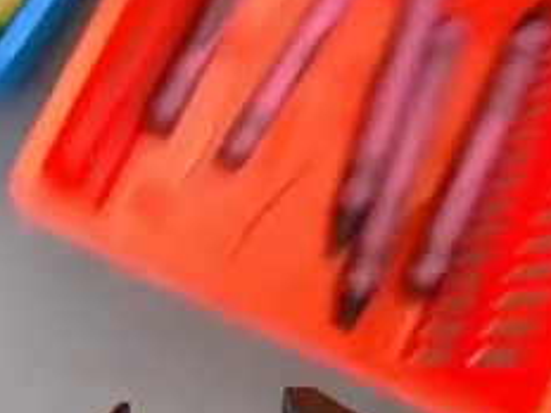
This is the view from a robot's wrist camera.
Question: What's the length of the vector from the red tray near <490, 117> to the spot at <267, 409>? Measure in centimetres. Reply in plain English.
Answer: distance from the red tray near <490, 117> to the spot at <267, 409> is roughly 9.7 centimetres

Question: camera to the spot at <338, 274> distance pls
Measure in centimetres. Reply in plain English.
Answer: The camera is separated from the spot at <338, 274> by 20.7 centimetres.

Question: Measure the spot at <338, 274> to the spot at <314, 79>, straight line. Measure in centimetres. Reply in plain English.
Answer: The 3D distance between the spot at <338, 274> and the spot at <314, 79> comes to 5.3 centimetres.

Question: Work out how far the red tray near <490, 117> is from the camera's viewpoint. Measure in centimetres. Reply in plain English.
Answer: The z-distance from the camera to the red tray near <490, 117> is 22.1 centimetres.

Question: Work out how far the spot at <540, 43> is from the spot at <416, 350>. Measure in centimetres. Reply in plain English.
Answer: The segment joining the spot at <540, 43> and the spot at <416, 350> has a length of 9.0 centimetres.

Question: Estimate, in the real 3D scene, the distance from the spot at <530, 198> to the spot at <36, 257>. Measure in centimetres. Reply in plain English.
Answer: The distance of the spot at <530, 198> from the spot at <36, 257> is about 12.0 centimetres.

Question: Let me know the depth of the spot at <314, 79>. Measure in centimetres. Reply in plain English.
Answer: The range from the camera to the spot at <314, 79> is 21.9 centimetres.

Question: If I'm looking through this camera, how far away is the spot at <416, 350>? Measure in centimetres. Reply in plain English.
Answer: The z-distance from the camera to the spot at <416, 350> is 20.2 centimetres.

